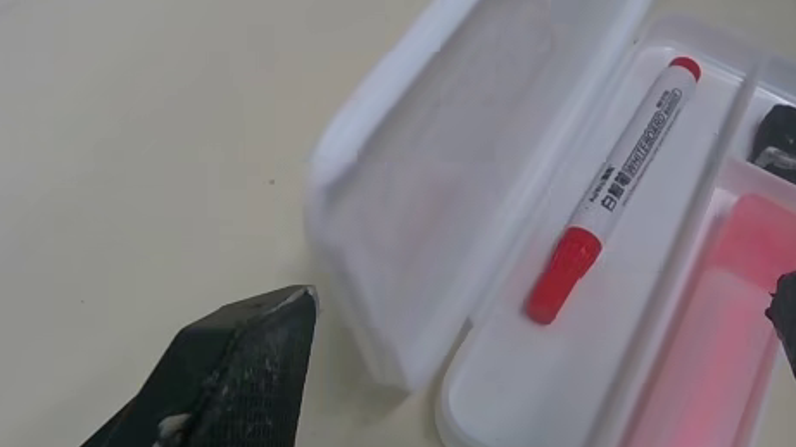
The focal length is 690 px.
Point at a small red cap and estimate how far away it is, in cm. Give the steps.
Position in the image: (577, 249)
Edges: (535, 320), (588, 232)
Apparent size = √((588 − 535)² + (320 − 232)²) = 103 px
Real size ≈ 3.3 cm
Distance from the camera = focal length × real size ÷ apparent size = 690 × 3.3 ÷ 103 = 22.1 cm
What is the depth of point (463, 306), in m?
0.21
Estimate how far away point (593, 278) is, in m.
0.22
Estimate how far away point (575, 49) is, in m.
0.23
